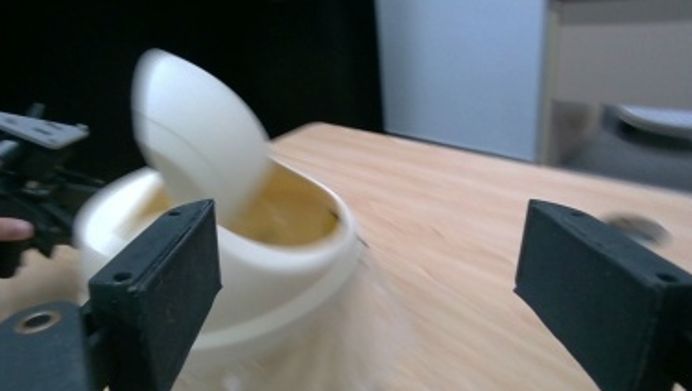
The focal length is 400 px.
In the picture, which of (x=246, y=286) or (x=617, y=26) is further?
(x=617, y=26)

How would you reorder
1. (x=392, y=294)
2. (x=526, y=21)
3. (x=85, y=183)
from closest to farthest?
1. (x=392, y=294)
2. (x=85, y=183)
3. (x=526, y=21)

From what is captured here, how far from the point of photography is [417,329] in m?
0.309

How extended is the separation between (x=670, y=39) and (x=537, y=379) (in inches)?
51.84

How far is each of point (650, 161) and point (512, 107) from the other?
22.81 inches

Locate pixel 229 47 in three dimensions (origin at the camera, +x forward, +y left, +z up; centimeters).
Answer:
(149.1, 43.7, 55.9)

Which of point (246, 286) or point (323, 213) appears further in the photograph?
point (323, 213)

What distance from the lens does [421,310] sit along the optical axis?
0.324m

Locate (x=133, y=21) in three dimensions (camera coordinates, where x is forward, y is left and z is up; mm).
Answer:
(1245, 674, 555)

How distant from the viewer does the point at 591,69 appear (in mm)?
1320

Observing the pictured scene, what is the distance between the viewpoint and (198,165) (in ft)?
0.529

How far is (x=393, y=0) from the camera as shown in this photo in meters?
1.720

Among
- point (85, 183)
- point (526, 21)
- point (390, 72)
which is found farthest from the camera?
point (390, 72)

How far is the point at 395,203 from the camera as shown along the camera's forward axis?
1.554ft

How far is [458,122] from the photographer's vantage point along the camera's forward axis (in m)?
1.758

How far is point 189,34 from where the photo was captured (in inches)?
54.07

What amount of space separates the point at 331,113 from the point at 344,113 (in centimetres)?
6.0

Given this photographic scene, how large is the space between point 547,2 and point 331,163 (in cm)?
114.2

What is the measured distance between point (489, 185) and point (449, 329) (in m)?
0.225

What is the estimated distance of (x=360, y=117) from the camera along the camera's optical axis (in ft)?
5.457

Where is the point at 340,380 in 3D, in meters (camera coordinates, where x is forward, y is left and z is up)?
(0.273, 0.004, -0.127)

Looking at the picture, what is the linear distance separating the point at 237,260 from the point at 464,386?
0.192 m

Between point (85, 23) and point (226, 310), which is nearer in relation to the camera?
point (226, 310)
